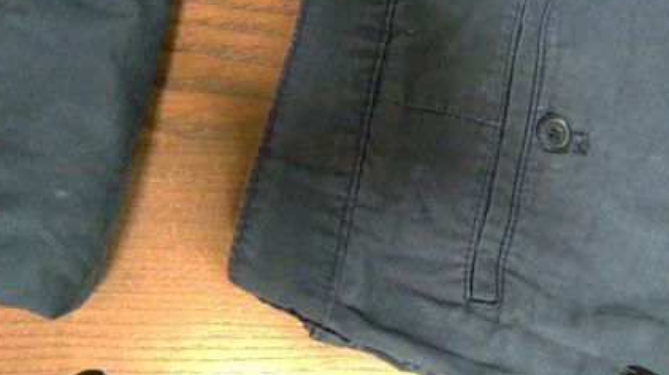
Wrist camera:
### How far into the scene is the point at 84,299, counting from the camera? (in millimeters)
Depth: 191 millimeters.

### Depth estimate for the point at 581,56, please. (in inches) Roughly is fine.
Somewhere near 8 inches.

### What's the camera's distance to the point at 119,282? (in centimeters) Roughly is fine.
That's 21 centimeters.

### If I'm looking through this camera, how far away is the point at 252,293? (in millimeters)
Close to 208 millimeters.

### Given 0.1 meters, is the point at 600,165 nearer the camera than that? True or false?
False.

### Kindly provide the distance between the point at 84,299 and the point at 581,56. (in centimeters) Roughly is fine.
That's roughly 22 centimeters.

